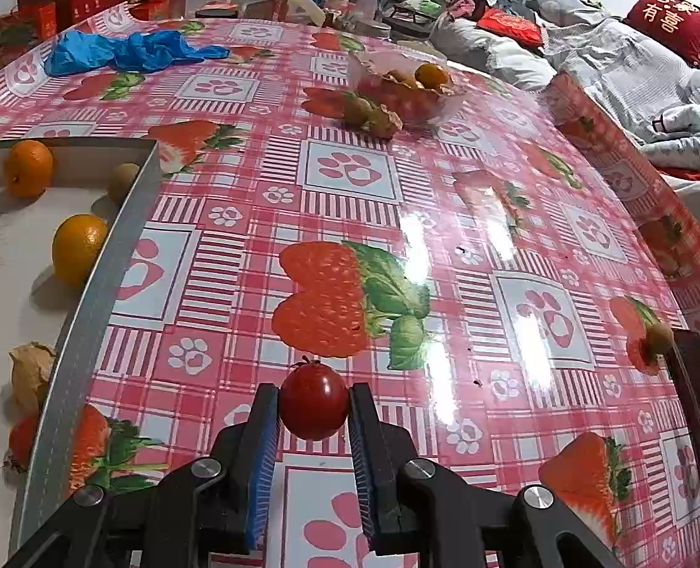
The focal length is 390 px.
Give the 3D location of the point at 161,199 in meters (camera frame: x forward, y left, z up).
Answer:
(0.220, 0.117, 0.054)

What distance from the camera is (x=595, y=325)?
0.244 metres

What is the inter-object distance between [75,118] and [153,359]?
0.265m

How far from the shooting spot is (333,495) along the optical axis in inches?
5.41

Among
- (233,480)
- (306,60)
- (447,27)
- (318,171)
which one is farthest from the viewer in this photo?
(447,27)

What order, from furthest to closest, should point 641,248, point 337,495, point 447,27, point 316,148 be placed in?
point 447,27, point 641,248, point 316,148, point 337,495

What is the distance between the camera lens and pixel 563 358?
21.5 cm

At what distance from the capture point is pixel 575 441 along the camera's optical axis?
17.7cm

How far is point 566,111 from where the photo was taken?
0.550 metres

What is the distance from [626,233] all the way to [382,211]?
12.42 inches

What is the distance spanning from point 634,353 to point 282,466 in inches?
10.51

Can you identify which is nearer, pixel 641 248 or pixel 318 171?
pixel 318 171

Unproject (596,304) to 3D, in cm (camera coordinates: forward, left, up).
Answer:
(26.0, -19.4, -1.4)

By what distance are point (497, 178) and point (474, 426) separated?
0.248m

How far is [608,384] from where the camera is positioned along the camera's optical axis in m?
0.211

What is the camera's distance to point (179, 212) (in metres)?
0.215

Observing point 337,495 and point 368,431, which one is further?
point 337,495

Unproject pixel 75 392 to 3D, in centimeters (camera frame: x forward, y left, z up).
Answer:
(12.0, 10.6, -4.3)

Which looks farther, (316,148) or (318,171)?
(316,148)

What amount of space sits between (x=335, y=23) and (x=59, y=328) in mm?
929

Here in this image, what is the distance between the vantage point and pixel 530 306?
0.773ft

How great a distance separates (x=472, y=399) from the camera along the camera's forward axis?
182 mm

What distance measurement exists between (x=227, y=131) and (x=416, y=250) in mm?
177
